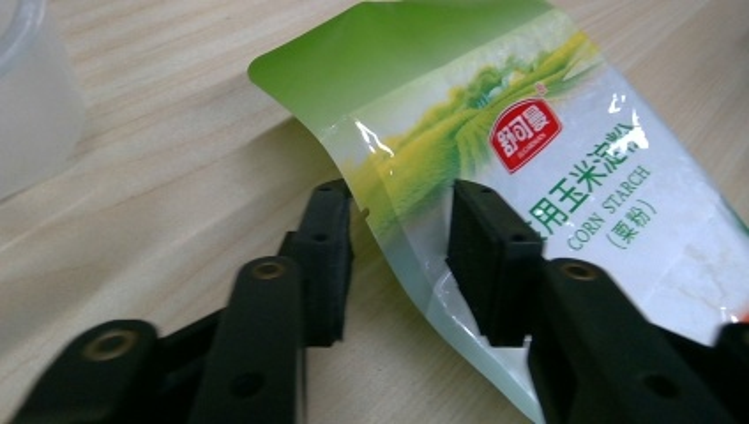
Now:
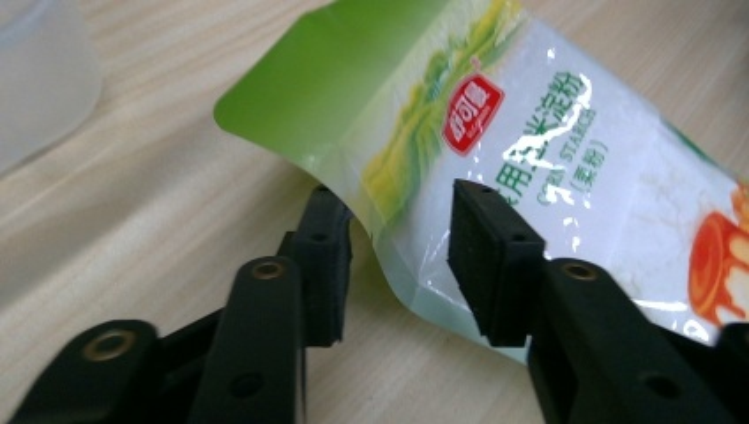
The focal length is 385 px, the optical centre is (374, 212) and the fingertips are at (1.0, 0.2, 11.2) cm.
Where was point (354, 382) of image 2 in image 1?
out of view
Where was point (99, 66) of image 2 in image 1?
[83, 94]
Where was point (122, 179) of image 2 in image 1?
[100, 236]
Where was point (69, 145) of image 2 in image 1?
[37, 191]
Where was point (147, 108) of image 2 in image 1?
[137, 148]
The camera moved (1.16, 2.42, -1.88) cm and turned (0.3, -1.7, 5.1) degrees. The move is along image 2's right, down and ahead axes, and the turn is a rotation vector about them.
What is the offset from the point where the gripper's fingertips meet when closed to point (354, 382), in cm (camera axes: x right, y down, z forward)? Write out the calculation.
Match in image 1: out of view, so can't triangulate
Estimated depth ≈ 12.6 cm
Right of the camera = (x − centre x) × depth / focal length = (354 − 374) × 12.6 / 385 = -0.7 cm
Down from the camera = (y − centre y) × depth / focal length = (382 − 212) × 12.6 / 385 = 5.6 cm
From the fingertips = (right, down, depth) − fingertips = (-0.7, 5.6, 12.6) − (1.0, 0.2, 11.2) = (-1.7, 5.4, 1.4) cm
Between the fingers? no
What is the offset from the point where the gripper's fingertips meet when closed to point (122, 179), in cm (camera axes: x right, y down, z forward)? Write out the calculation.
Match in image 1: (100, 236)
Lens distortion: small
Without the rotation = (100, 236) rotated by (-0.3, 1.7, -5.1) degrees = (120, 261)
Shift in y = 261 − 179 = 82 px
Pixels from centre = 261 − 212 = 49 px
Depth = (focal length × move down − pixels from centre × move ahead) / shift = (385 × 2.42 − 49 × (-1.88)) / 82 = (931.7 − (-92.12)) / 82 = 1023.82 / 82 = 12.5 cm
Right of the camera = (x − centre x) × depth / focal length = (122 − 374) × 12.5 / 385 = -8.2 cm
Down from the camera = (y − centre y) × depth / focal length = (179 − 212) × 12.5 / 385 = -1.1 cm
From the fingertips = (right, down, depth) − fingertips = (-8.2, -1.1, 12.5) − (1.0, 0.2, 11.2) = (-9.2, -1.3, 1.3) cm
Between the fingers? no
